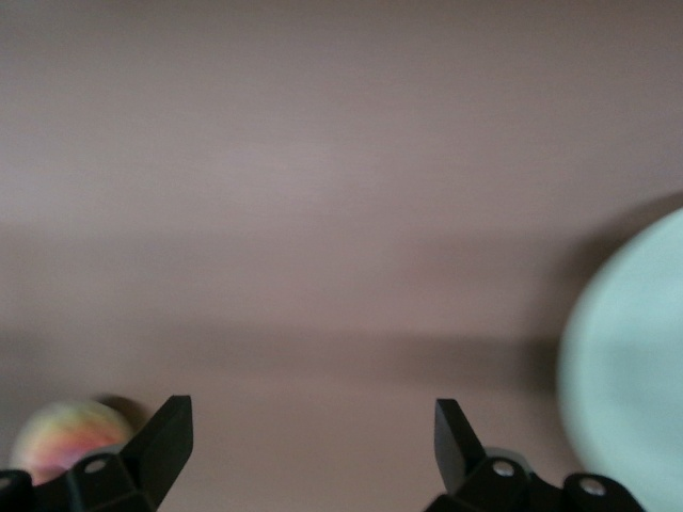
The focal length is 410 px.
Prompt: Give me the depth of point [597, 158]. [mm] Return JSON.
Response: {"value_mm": 258}

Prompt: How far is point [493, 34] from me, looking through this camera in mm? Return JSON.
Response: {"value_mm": 262}

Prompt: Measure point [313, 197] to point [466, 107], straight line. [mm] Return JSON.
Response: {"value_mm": 122}

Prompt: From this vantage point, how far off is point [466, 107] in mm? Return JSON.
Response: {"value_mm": 271}

